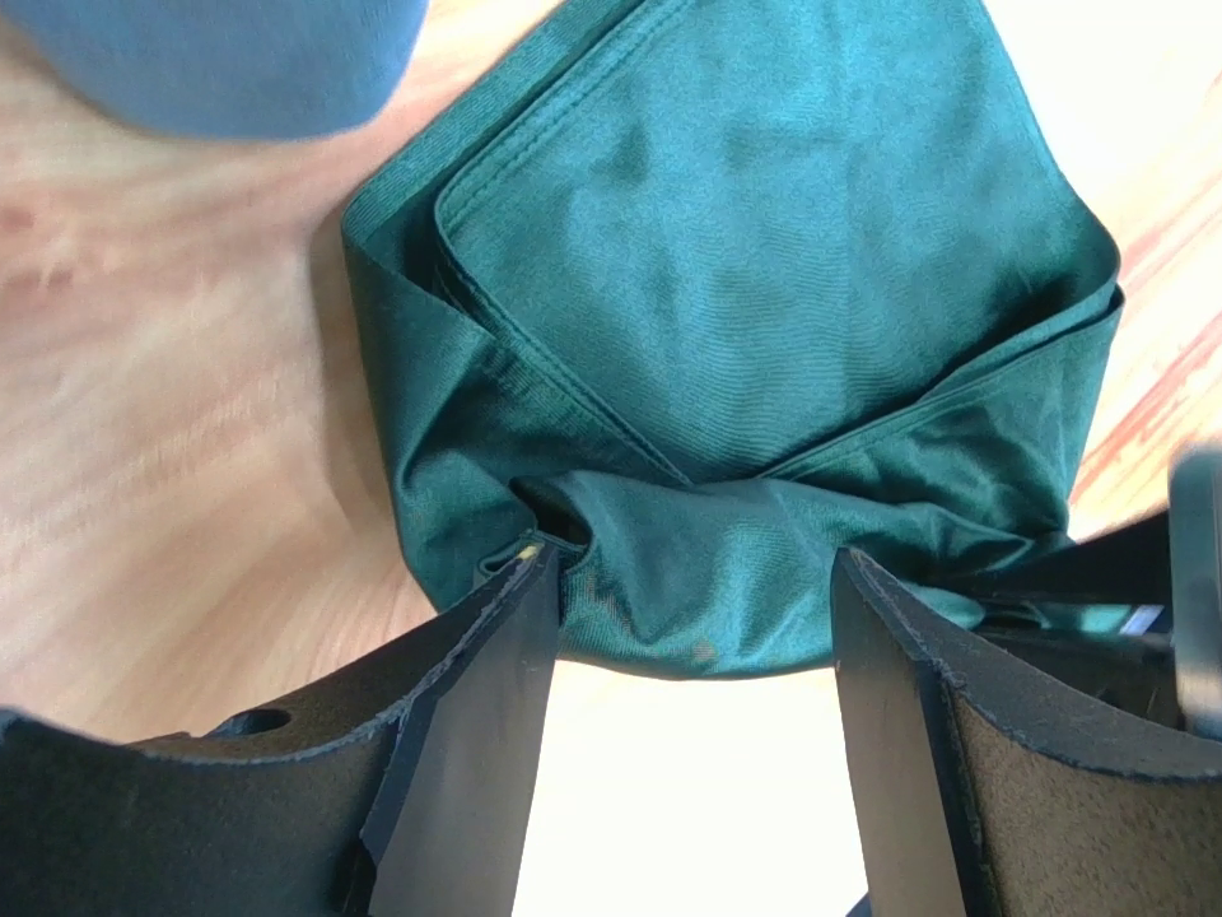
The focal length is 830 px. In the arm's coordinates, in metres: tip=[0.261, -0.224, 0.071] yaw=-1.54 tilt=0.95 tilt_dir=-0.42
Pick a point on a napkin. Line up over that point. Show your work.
Napkin: pixel (735, 287)
Going straight down, the gripper lands at: (587, 537)
Gap right in the picture ~ 0.050 m
Gap up in the picture ~ 0.063 m
Picture right, in the arm's axes = (cos(yaw), sin(yaw)) = (cos(-1.54), sin(-1.54)) = (0.031, -1.000)
Picture up, in the arm's axes = (-sin(yaw), cos(yaw)) = (1.000, 0.031)
Move = gap right * picture right + gap up * picture up = 0.050 * (0.031, -1.000) + 0.063 * (1.000, 0.031) = (0.065, -0.048) m
Goal = tip + move = (0.261, -0.224) + (0.065, -0.048) = (0.326, -0.272) m
Distance to move = sqrt(0.065**2 + (-0.048)**2) = 0.081 m
Lined up before moving (within 0.02 m)? 0.081 >= 0.02, so no
